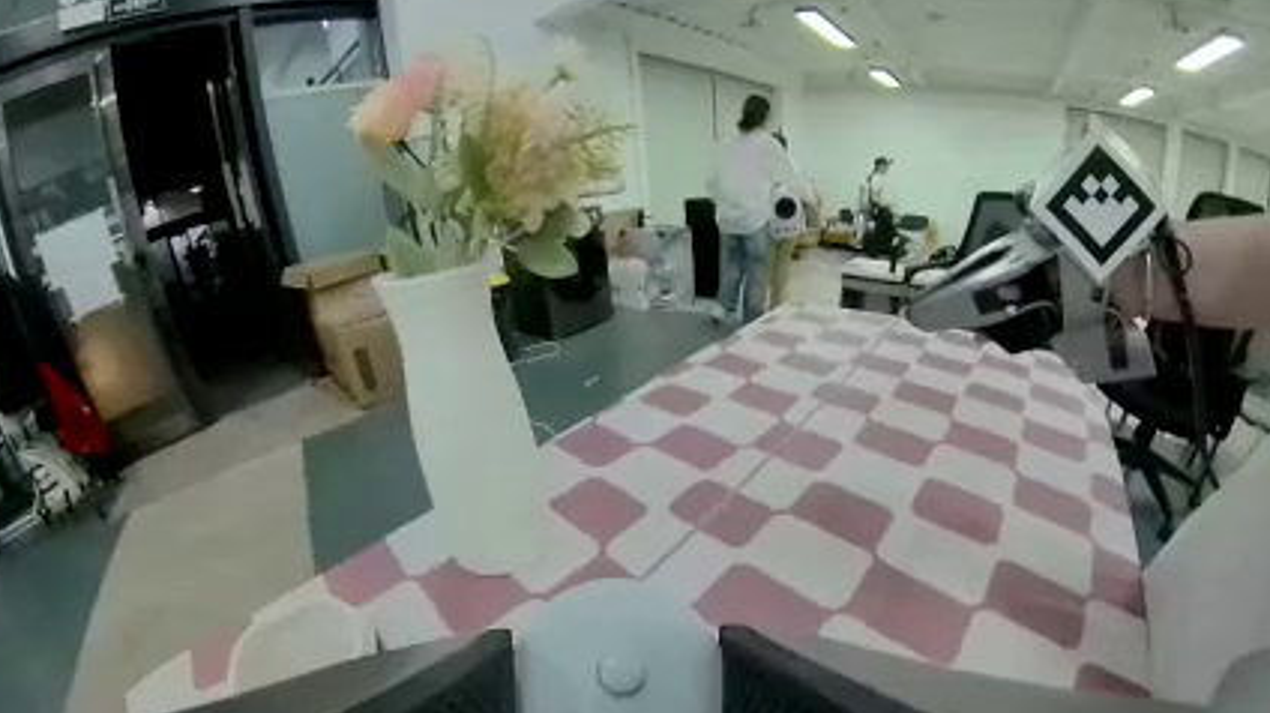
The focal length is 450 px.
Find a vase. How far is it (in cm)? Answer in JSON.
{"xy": [468, 417], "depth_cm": 29.3}
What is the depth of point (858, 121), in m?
4.76
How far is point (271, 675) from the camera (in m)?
0.20
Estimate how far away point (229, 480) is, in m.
1.77
